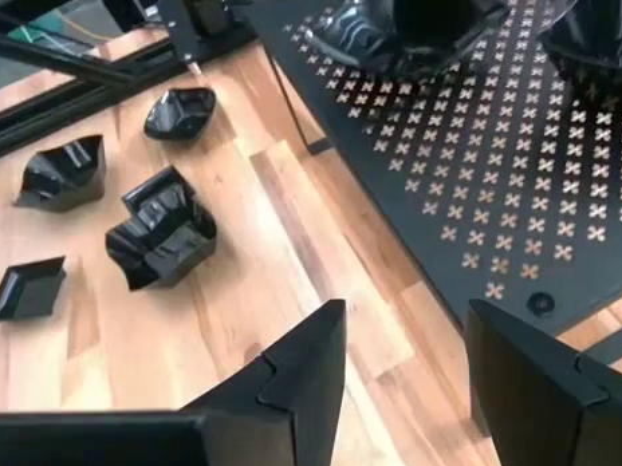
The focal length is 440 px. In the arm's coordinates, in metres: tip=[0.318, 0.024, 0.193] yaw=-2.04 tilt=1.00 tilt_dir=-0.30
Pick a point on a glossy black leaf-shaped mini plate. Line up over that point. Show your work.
Glossy black leaf-shaped mini plate: at (27, 293)
Spot straight below the gripper: (468, 455)
Gap right in the image ≈ -0.388 m
Gap up in the image ≈ 0.143 m
Image right, in the arm's axes = (cos(yaw), sin(yaw)) = (cos(-2.04), sin(-2.04)) = (-0.452, -0.892)
Image up, in the arm's axes = (-sin(yaw), cos(yaw)) = (0.892, -0.452)
Move = gap right · image right + gap up · image up = -0.388 · (-0.452, -0.892) + 0.143 · (0.892, -0.452) = (0.303, 0.281) m
New position = tip + move = (0.318, 0.024) + (0.303, 0.281) = (0.621, 0.305) m
Distance to move = √(0.303² + 0.281²) = 0.413 m
Lined up already (within 0.02 m)? 0.413 ≥ 0.02, so no
